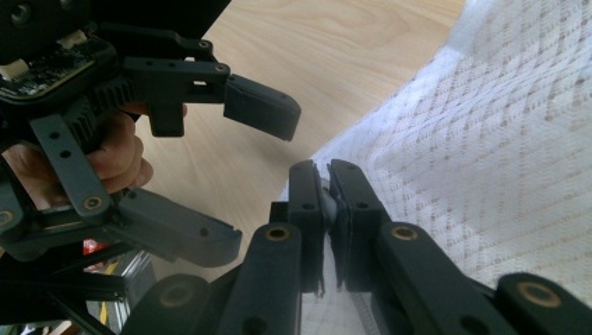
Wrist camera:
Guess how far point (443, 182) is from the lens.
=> 0.139 m
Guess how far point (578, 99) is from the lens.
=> 0.116 m
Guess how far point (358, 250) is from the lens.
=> 0.076 m
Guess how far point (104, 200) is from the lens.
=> 0.097 m
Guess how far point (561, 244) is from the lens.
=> 0.109 m
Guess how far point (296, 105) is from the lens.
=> 0.166 m
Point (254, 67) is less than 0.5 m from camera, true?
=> Yes
